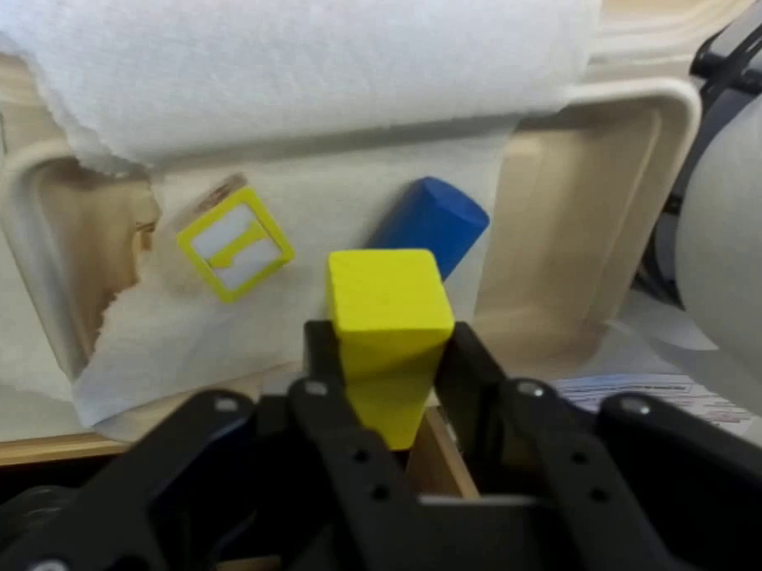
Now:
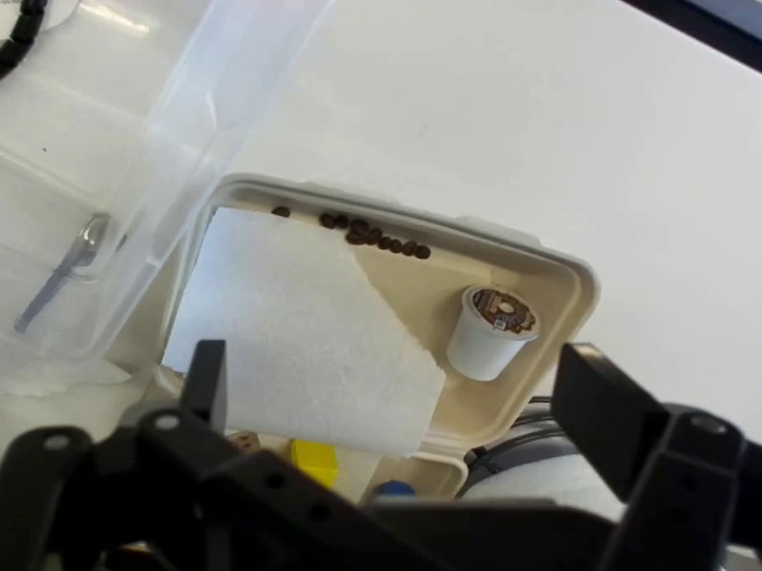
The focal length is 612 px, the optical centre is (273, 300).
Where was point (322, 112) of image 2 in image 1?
out of view
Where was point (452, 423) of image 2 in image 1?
[644, 0]
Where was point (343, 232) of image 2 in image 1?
out of view
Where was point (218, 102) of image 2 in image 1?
out of view
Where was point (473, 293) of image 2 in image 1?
out of view
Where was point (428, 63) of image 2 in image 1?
out of view
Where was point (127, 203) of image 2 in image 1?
out of view
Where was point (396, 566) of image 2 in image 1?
on the gripper
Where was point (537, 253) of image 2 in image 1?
out of view
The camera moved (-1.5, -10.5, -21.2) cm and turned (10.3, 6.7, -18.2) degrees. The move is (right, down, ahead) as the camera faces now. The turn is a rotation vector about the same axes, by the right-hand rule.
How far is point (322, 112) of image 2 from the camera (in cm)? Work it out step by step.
In image 1: out of view, so can't triangulate
Estimated depth ~ 33.9 cm
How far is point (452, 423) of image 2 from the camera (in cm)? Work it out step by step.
In image 1: (644, 0)
Lens distortion: small
Corrected for the turn = (644, 0) rotated by (-10.3, -6.7, 18.2) degrees = (587, 242)
Shift in y = 242 - 423 = -181 px
Pixels from centre = 242 - 300 = -58 px
Depth = (focal length * move down - pixels from centre * move ahead) / shift = (612 * (-10.5) - (-58) * (-21.2)) / (-181) = (-6426 - 1229.6) / (-181) = -7655.6 / (-181) = 42.3 cm
